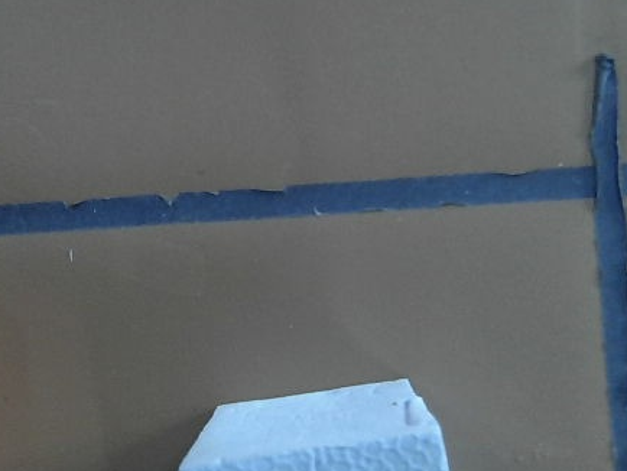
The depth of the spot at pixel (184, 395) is 20.8 cm.
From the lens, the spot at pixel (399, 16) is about 20.7 cm away.
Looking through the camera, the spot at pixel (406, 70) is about 20.7 cm away.
